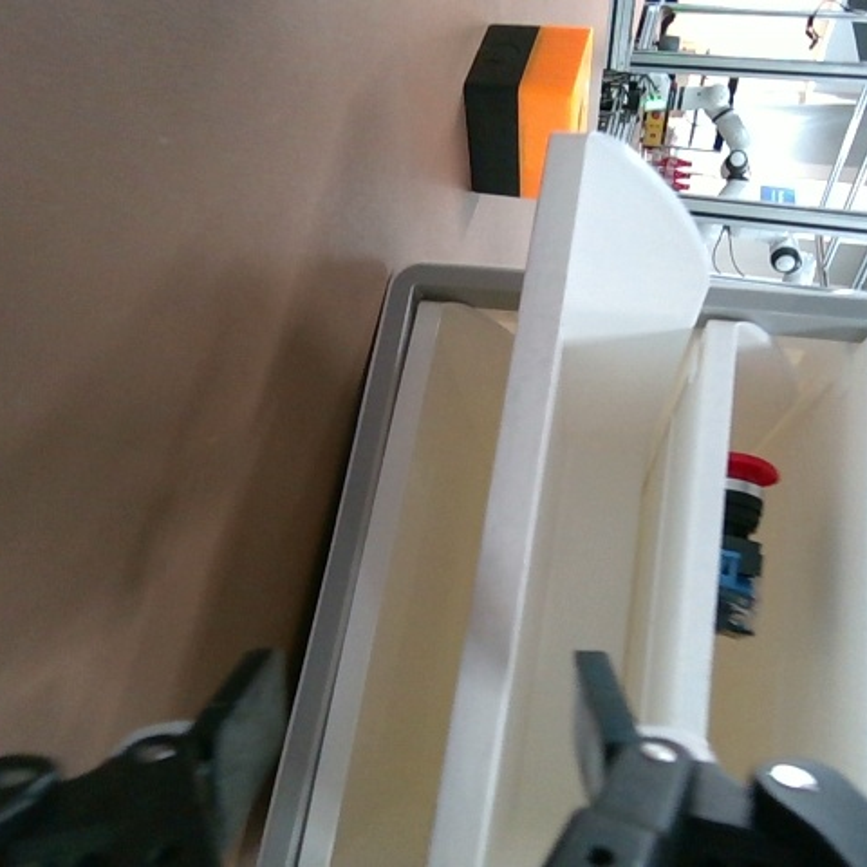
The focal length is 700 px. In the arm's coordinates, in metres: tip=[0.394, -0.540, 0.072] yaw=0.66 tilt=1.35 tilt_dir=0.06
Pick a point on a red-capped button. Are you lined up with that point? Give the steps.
Red-capped button: pixel (746, 475)
Going straight down, the gripper lands at: (133, 637)
Offset right in the image ≈ 0.167 m
Offset up in the image ≈ -0.052 m (measured in the arm's xy plane; from this camera angle, the point appears above the landing spot)
Image right, in the arm's axes = (cos(yaw), sin(yaw)) = (cos(0.66), sin(0.66)) = (0.790, 0.613)
Image up, in the arm's axes = (-sin(yaw), cos(yaw)) = (-0.613, 0.790)
Move = offset right * image right + offset up * image up = 0.167 * (0.790, 0.613) + (-0.052) * (-0.613, 0.790) = (0.164, 0.061) m
Goal = tip + move = (0.394, -0.540) + (0.164, 0.061) = (0.558, -0.479) m
Length of the move = sqrt(0.164^2 + 0.061^2) = 0.175 m
Lined up (within 0.02 m)? 0.175 >= 0.02, so no
